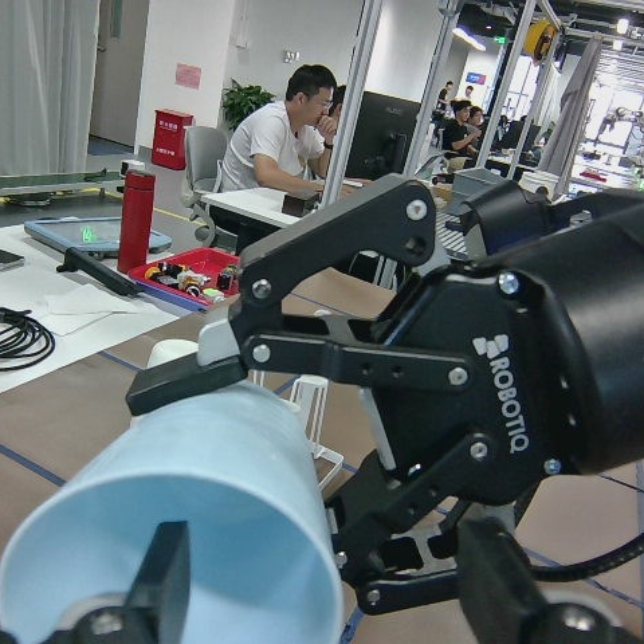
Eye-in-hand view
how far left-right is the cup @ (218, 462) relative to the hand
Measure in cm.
left by 2.7
